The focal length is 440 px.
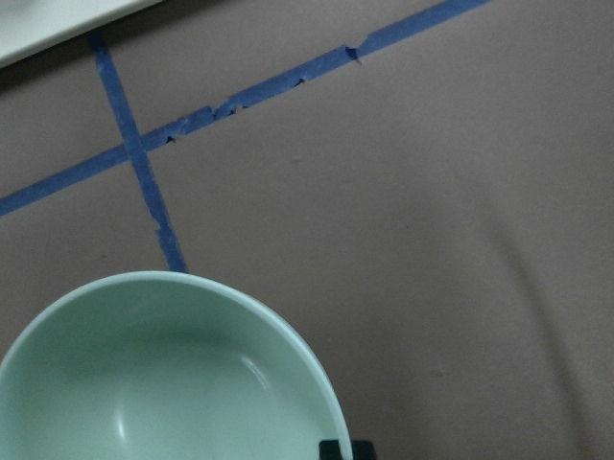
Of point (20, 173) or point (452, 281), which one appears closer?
point (452, 281)

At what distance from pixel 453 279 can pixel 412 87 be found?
0.316 ft

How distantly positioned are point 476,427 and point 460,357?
33 mm

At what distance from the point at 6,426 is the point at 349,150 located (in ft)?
0.626

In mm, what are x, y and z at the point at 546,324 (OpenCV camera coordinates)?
(110, 44, 205)

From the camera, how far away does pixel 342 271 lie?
0.722 ft

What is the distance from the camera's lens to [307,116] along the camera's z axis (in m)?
0.226

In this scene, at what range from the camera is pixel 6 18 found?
0.244 metres

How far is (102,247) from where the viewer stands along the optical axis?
0.239 meters

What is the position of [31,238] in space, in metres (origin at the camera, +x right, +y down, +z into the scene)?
(-0.154, 0.005, 0.245)

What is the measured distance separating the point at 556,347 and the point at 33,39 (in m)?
0.310

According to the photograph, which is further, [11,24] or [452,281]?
[11,24]

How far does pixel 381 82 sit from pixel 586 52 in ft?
0.319

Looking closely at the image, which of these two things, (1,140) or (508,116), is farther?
(1,140)

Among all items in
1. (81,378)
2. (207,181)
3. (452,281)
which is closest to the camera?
(81,378)

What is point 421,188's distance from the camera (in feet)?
0.711

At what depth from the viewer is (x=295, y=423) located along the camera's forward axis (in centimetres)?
19.2

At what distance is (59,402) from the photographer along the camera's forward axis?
0.619 feet

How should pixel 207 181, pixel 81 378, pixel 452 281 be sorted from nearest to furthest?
pixel 81 378 < pixel 452 281 < pixel 207 181

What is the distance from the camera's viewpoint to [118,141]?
0.241m

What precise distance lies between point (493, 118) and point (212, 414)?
19.2 cm

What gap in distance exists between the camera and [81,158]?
24.3 cm

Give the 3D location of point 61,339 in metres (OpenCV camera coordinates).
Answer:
(-0.101, 0.046, 0.182)
